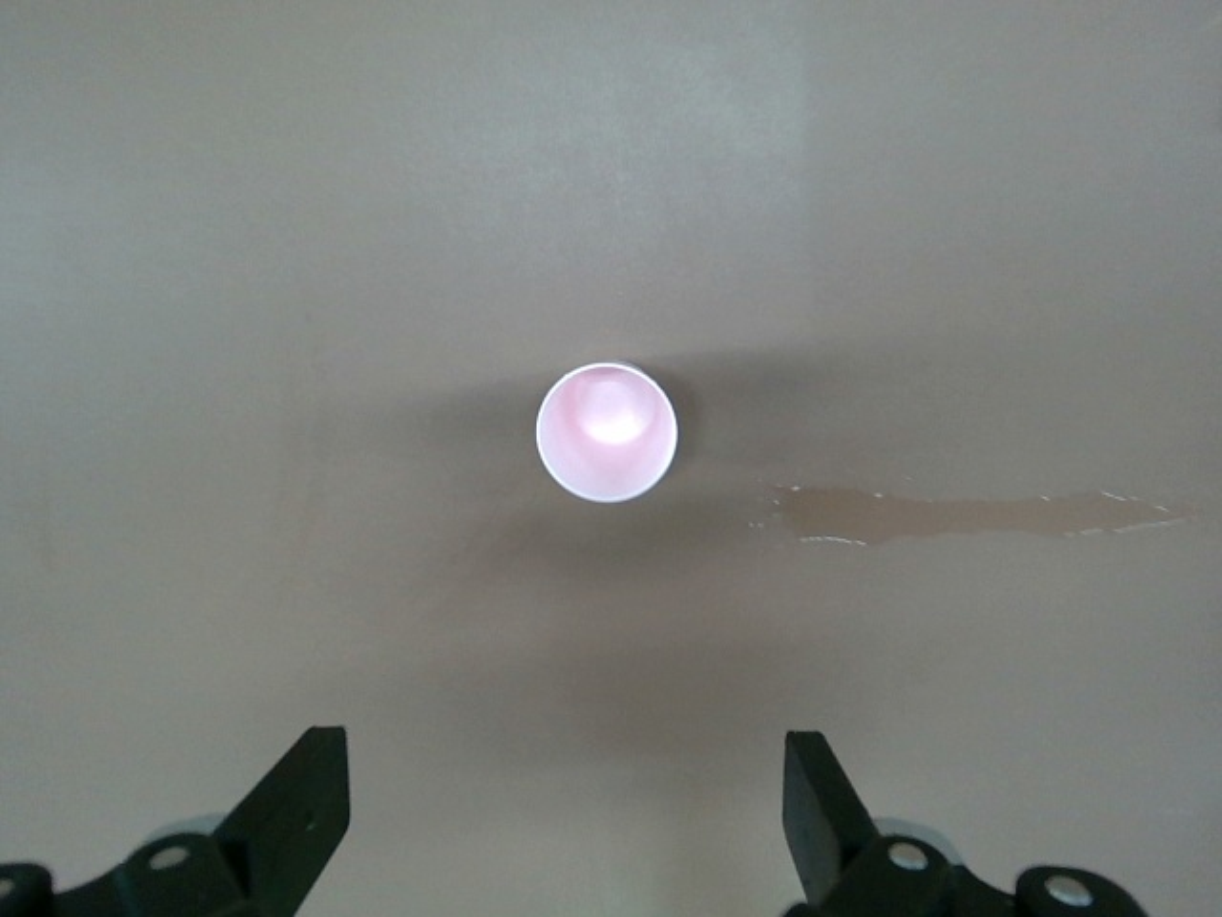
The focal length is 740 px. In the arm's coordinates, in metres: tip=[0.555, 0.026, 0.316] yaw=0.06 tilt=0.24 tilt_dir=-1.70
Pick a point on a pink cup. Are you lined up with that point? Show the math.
Pink cup: at (606, 432)
Where the gripper would land: (621, 407)
Error right in the image ≈ -0.010 m
Error up in the image ≈ -0.015 m
Image right, in the arm's axes = (cos(yaw), sin(yaw)) = (cos(0.06), sin(0.06)) = (0.998, 0.060)
Image up, in the arm's axes = (-sin(yaw), cos(yaw)) = (-0.060, 0.998)
Move = error right × image right + error up × image up = -0.010 × (0.998, 0.060) + (-0.015) × (-0.060, 0.998) = (-0.009, -0.016) m
New position = tip + move = (0.555, 0.026) + (-0.009, -0.016) = (0.546, 0.010) m
Distance to move = √((-0.009)² + (-0.016)²) = 0.018 m
Lined up (within 0.02 m)? 0.018 < 0.02, so yes
